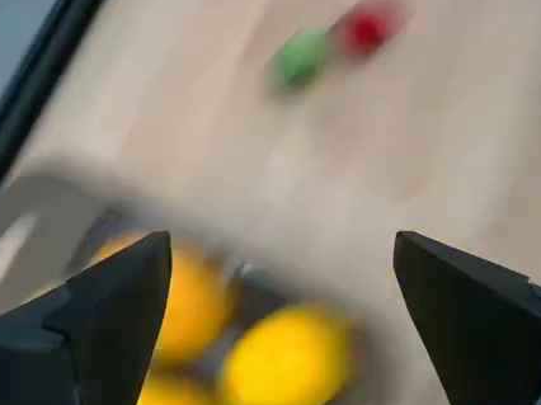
move to the lemon @ (287, 365) in tool frame: right by 1cm, down by 9cm and forward by 6cm
